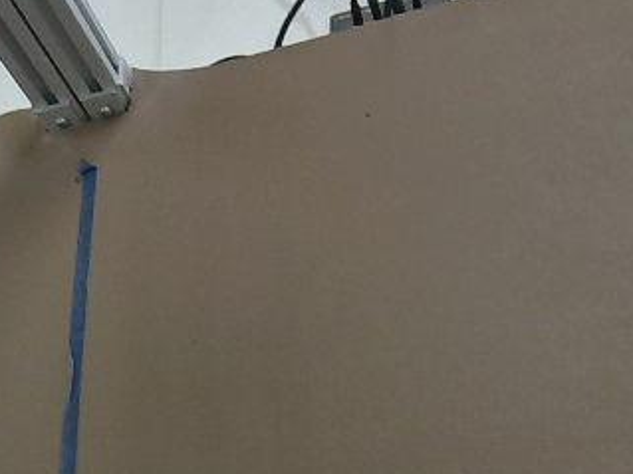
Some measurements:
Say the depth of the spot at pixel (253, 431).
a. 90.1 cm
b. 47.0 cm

b

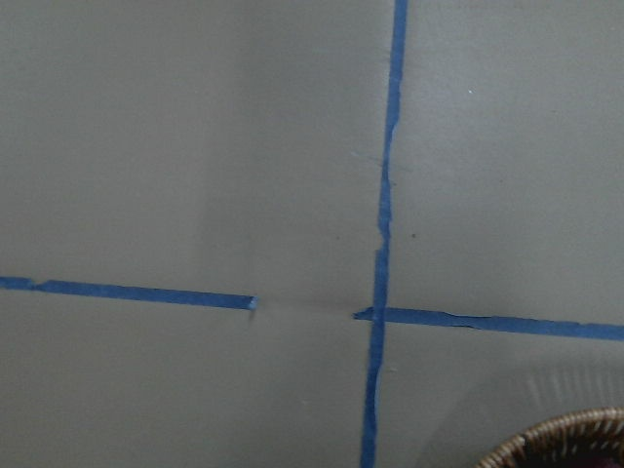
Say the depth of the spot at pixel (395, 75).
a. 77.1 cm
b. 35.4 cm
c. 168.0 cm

b

